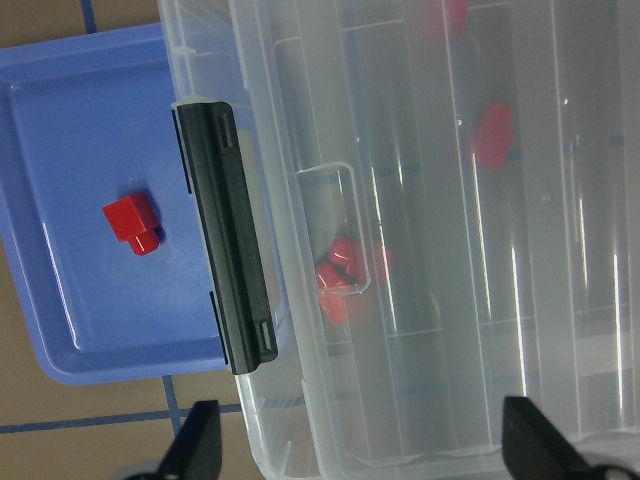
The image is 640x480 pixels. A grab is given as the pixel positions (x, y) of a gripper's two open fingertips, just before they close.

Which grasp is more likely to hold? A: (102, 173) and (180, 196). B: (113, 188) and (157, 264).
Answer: B

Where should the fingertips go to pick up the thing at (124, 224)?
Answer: [[97, 208], [174, 228]]

